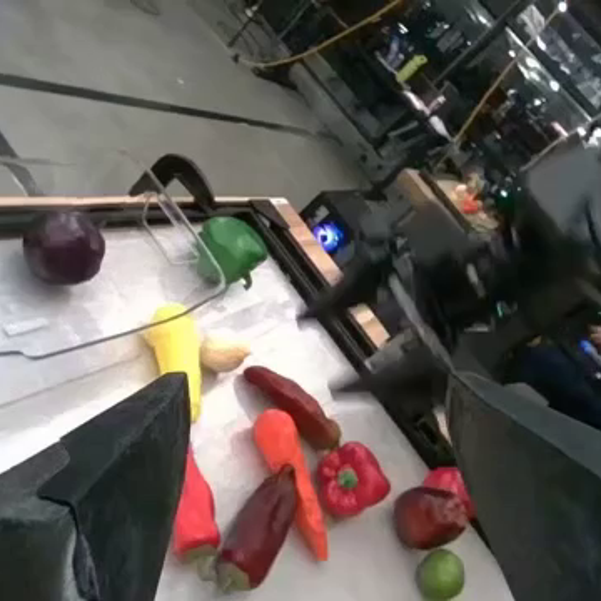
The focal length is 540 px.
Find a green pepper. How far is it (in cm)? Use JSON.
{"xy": [232, 241], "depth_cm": 62.4}
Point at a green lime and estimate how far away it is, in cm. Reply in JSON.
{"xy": [439, 573], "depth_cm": 56.0}
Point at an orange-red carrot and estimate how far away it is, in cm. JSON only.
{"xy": [276, 439], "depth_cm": 52.1}
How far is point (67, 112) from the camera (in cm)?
216.1
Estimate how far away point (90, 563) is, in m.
0.062
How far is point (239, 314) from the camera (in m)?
0.653
